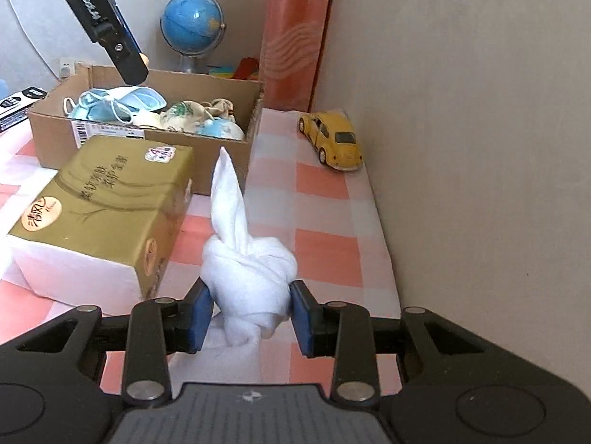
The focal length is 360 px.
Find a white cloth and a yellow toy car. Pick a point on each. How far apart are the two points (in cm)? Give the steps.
White cloth: at (247, 274), depth: about 12.7 cm
Yellow toy car: at (333, 140), depth: about 38.4 cm
Difference across the image: about 13.2 cm
Depth difference = 38.4 - 12.7 = 25.7 cm
Distance = sqrt(difference across the image^2 + depth difference^2) = sqrt(13.2^2 + 25.7^2) = 28.9 cm
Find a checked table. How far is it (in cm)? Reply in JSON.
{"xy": [322, 183], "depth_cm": 36.7}
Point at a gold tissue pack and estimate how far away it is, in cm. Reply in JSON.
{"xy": [106, 207], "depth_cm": 21.2}
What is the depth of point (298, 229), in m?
0.30
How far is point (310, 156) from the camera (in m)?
0.41
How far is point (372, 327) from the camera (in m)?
0.08
